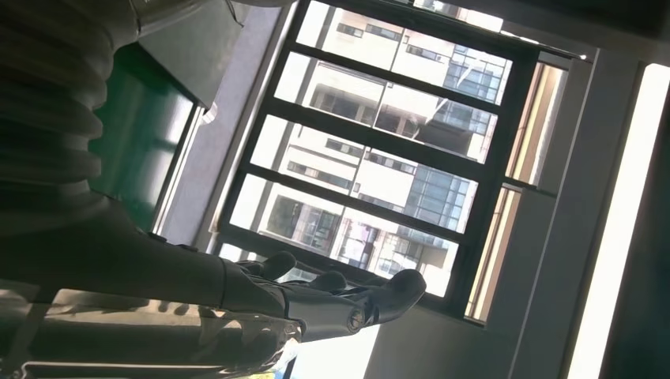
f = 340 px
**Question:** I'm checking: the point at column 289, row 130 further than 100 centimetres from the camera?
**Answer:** yes

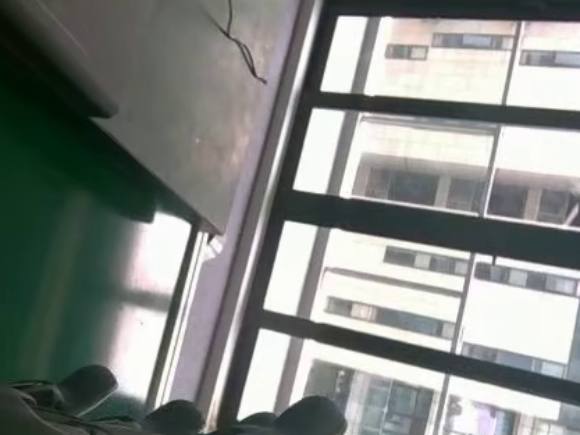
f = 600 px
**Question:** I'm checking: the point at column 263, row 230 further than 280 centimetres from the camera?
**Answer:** no

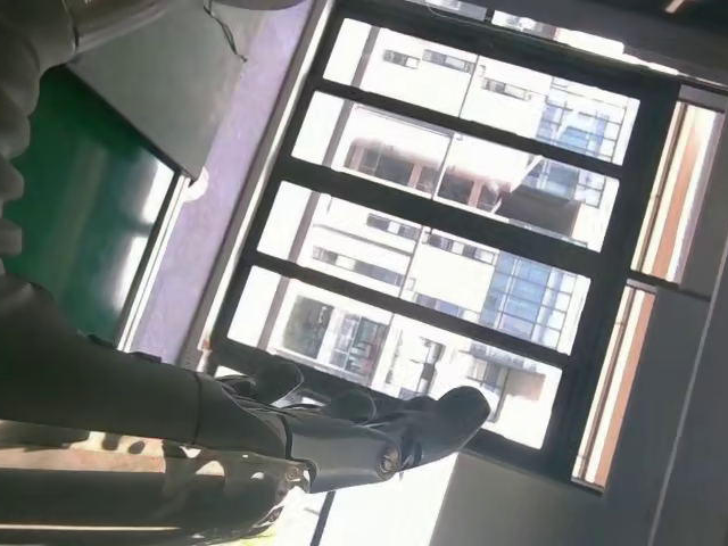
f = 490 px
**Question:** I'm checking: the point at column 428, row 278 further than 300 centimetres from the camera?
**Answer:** no

